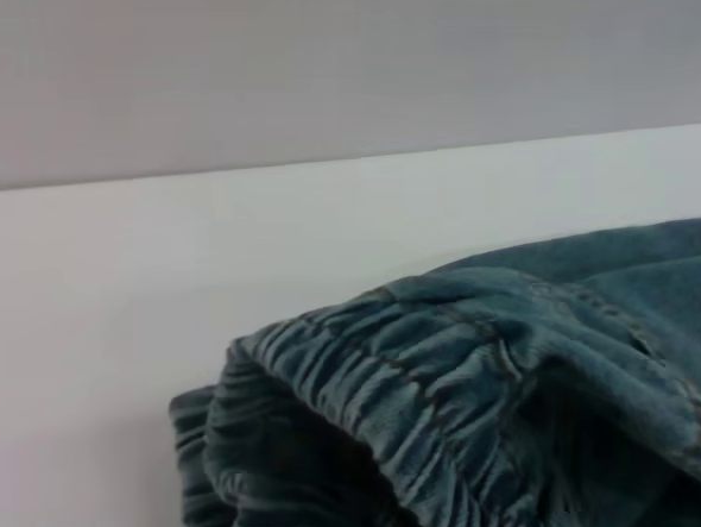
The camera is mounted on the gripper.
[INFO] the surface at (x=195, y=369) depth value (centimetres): 29.2
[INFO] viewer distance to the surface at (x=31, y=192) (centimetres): 35.4
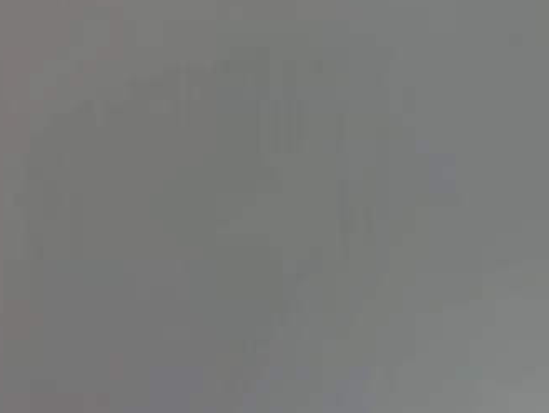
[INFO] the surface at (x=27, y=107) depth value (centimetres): 37.0
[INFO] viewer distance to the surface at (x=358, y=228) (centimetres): 49.9
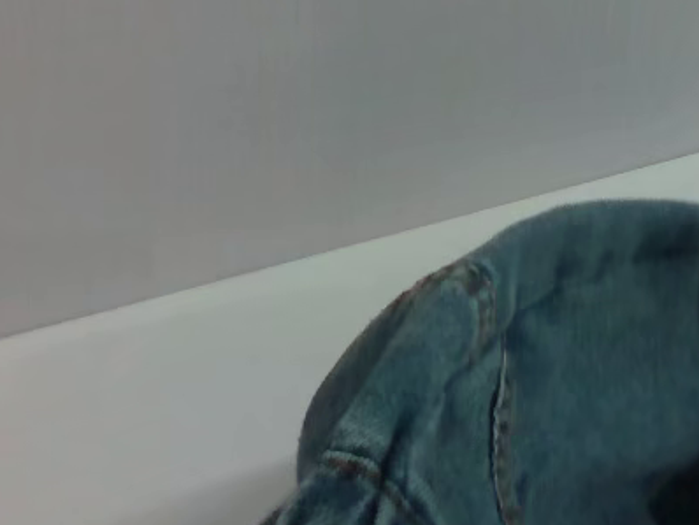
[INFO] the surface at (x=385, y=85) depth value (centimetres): 45.0
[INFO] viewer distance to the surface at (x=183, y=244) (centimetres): 45.9
